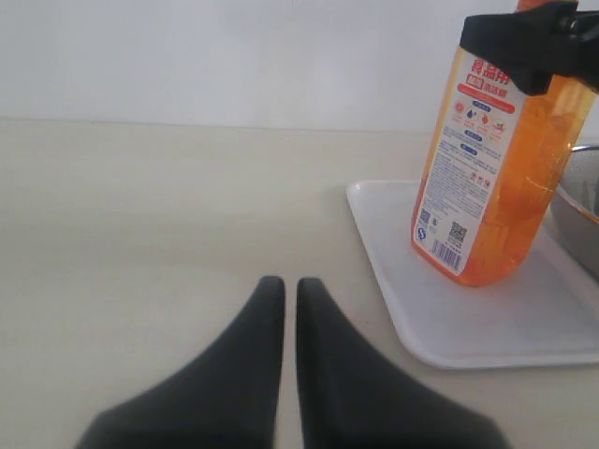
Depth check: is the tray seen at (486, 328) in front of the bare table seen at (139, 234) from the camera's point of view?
yes
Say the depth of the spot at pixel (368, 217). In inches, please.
18.9 inches
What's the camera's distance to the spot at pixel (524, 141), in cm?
33.0 centimetres
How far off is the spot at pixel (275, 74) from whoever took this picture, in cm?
63.2 centimetres
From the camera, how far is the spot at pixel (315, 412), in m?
0.066 metres
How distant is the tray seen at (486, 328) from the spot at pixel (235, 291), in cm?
20.0 centimetres
